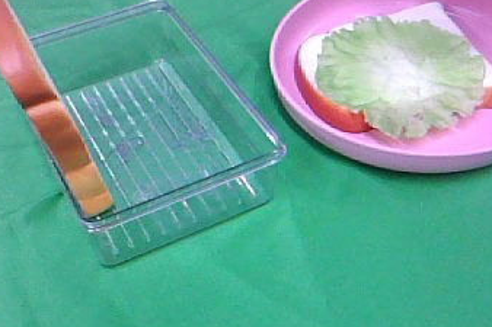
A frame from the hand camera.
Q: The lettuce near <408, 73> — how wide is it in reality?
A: 11.3 cm
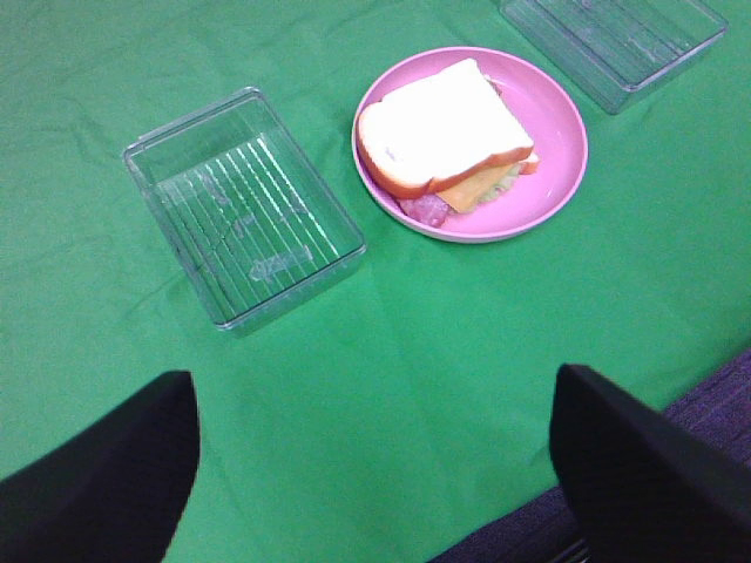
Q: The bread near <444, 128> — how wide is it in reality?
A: 13.2 cm
